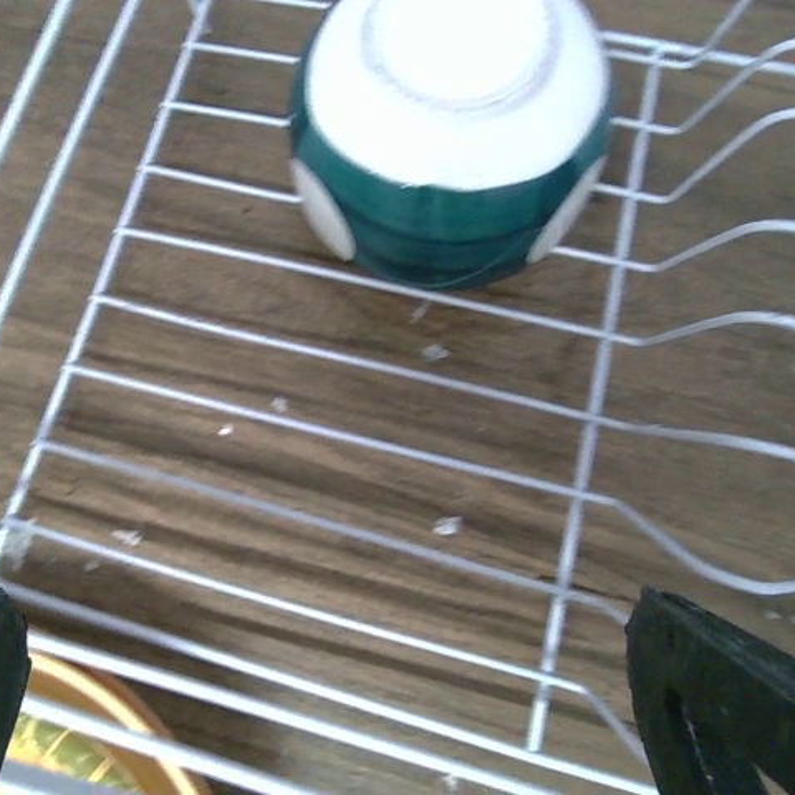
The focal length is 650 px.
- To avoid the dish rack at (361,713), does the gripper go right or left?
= left
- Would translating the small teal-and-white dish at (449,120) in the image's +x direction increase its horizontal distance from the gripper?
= Yes
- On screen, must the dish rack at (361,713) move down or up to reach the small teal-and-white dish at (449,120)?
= up
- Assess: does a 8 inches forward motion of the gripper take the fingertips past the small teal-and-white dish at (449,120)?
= Yes
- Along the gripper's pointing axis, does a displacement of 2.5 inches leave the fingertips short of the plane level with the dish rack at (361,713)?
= Yes
